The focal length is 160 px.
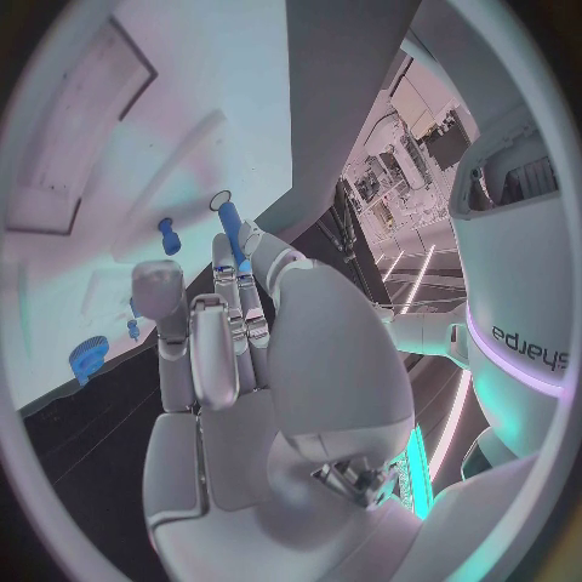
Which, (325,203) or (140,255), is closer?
(140,255)

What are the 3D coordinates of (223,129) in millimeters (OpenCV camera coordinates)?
(-40, -82, 80)

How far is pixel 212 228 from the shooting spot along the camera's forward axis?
6.51 inches

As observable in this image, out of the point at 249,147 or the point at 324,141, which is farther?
the point at 324,141

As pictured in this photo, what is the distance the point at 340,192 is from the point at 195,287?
569 mm

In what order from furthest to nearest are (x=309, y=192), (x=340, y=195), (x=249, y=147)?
(x=340, y=195)
(x=309, y=192)
(x=249, y=147)

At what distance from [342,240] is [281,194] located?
20.06 inches

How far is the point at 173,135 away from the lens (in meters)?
0.06

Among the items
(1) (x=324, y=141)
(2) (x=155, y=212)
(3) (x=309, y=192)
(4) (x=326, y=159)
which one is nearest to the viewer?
(2) (x=155, y=212)

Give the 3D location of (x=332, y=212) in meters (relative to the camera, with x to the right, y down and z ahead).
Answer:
(0.209, -0.279, 0.687)

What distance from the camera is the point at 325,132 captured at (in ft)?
0.51

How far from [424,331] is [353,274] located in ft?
1.22

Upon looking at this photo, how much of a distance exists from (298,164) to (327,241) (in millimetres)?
521

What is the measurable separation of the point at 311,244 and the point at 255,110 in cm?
60.1

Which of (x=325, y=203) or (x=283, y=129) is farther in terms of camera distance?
(x=325, y=203)

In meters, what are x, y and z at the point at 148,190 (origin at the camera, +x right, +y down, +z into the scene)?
(-0.083, -0.048, 0.071)

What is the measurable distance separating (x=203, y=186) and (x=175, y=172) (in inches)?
1.15

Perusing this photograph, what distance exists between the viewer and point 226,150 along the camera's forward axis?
97 millimetres

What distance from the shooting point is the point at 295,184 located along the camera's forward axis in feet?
0.76

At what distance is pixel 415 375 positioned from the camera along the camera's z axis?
8.405 feet

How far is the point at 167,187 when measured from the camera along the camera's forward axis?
0.08 m

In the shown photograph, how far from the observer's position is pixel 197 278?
0.26 meters

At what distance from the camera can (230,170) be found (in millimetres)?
116
